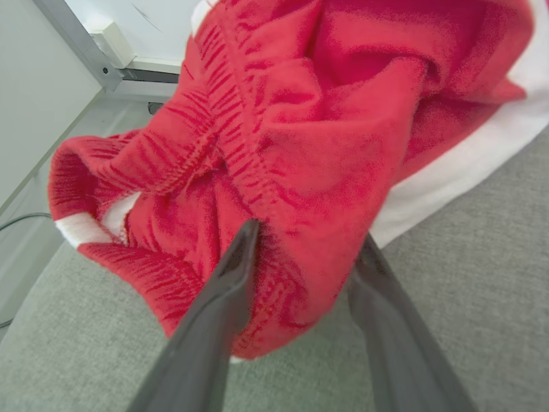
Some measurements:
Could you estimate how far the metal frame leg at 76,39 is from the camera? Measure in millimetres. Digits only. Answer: 633
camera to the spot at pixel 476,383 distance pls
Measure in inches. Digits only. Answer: 3.4
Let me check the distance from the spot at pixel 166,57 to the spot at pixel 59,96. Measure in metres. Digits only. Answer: 0.211
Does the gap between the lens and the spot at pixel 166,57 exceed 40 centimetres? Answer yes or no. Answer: yes
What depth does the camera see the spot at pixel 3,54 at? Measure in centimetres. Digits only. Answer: 55.6
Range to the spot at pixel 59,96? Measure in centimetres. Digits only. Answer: 64.7
